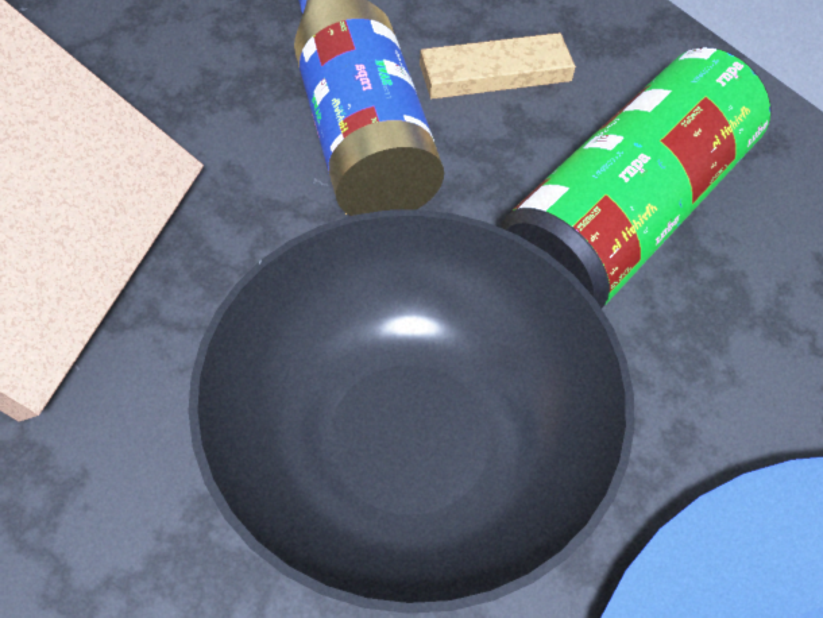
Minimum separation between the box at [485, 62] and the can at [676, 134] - 43 millimeters
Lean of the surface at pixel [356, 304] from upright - 46°
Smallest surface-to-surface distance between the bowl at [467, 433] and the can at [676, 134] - 7 millimeters
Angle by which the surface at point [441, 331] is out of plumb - 55°
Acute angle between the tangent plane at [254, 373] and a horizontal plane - 53°
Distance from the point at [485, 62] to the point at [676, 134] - 115 millimeters
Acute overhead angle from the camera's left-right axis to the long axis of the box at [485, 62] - 12°
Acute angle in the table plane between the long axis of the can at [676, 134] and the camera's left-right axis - 48°
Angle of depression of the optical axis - 58°
